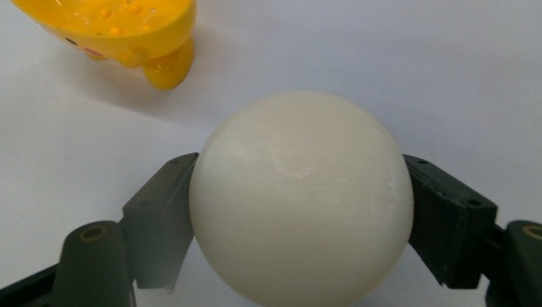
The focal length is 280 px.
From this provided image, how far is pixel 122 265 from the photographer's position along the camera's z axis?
0.177 ft

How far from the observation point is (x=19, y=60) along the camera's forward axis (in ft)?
0.694

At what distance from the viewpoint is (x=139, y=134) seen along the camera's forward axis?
0.179m

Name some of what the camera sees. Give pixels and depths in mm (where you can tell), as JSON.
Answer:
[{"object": "ball", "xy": [301, 195], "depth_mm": 71}, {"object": "bowl", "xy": [120, 32]}]

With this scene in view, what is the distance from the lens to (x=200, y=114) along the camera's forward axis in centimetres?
18.0

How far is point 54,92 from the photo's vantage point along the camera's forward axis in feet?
0.652

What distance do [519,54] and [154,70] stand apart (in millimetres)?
229

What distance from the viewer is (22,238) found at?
0.165 meters

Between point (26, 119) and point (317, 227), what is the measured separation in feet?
0.738

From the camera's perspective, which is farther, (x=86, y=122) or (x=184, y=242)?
(x=86, y=122)

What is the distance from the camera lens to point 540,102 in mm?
159

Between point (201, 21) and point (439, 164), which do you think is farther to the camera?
point (201, 21)

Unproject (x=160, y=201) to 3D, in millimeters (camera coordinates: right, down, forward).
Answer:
(-27, 12, 69)

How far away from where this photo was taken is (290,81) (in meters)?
0.181

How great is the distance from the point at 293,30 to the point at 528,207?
0.172m

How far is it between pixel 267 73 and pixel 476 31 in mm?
138

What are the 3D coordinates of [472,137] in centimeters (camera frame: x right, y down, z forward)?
(11.5, -0.9, 15.7)

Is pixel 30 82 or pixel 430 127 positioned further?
pixel 30 82
